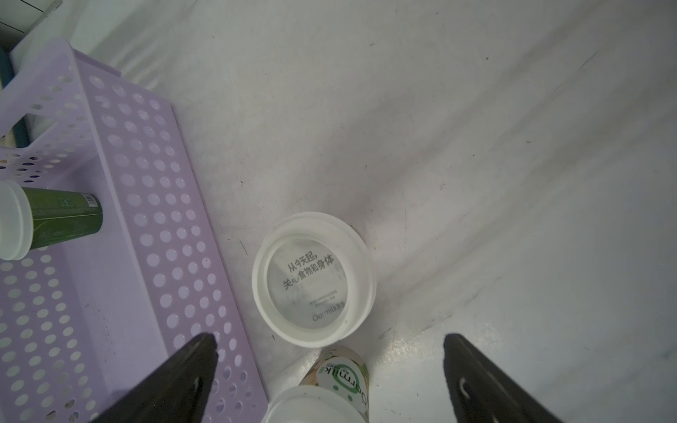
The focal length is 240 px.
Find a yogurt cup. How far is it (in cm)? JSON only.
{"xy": [313, 285], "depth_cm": 14.0}
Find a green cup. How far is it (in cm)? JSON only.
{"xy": [67, 218], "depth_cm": 25.0}
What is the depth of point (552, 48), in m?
0.15
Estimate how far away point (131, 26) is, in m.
0.25
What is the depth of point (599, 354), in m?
0.15
